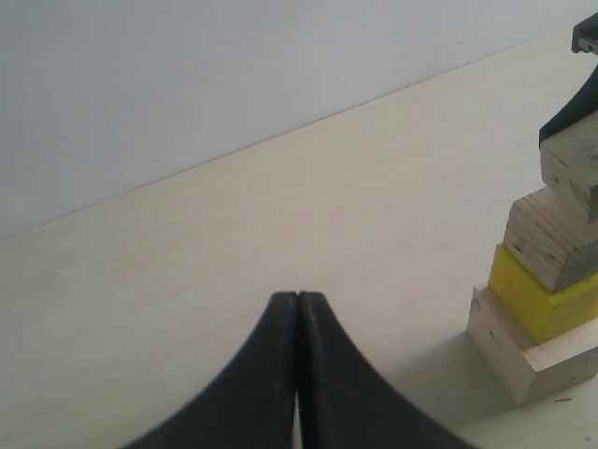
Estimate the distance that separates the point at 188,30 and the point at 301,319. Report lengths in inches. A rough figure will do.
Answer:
It's about 21 in.
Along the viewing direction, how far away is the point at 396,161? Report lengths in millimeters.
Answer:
630 mm or so.
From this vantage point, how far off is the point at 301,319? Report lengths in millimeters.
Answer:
100 mm.
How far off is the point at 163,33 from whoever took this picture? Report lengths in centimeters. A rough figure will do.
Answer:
Around 56 cm.
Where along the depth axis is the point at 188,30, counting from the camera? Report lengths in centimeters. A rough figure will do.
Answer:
Somewhere near 56 cm.
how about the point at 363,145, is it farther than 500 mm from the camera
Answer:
yes
